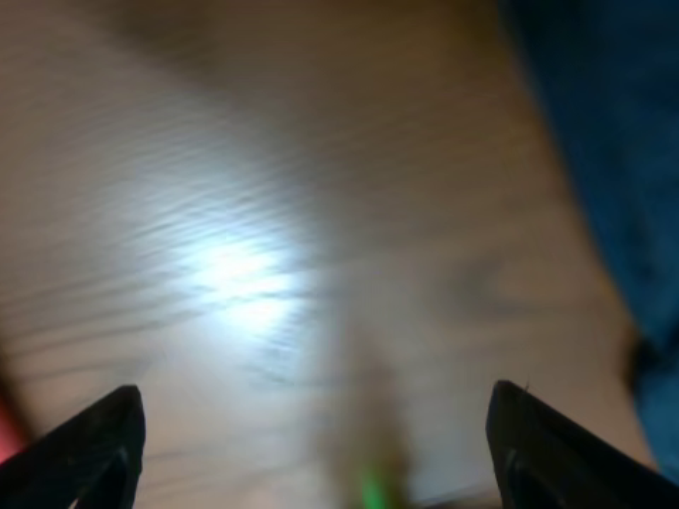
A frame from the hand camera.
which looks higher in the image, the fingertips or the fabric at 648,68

The fabric at 648,68

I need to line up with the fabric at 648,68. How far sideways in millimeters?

107 millimeters right

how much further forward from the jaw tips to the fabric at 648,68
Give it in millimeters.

Approx. 86 millimeters

